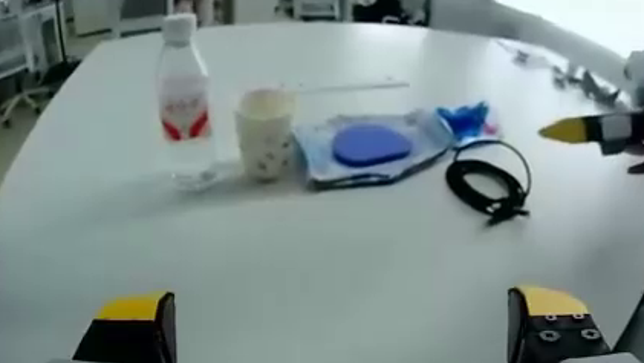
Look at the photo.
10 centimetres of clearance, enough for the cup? yes
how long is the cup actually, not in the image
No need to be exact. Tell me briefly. 10 centimetres, roughly.
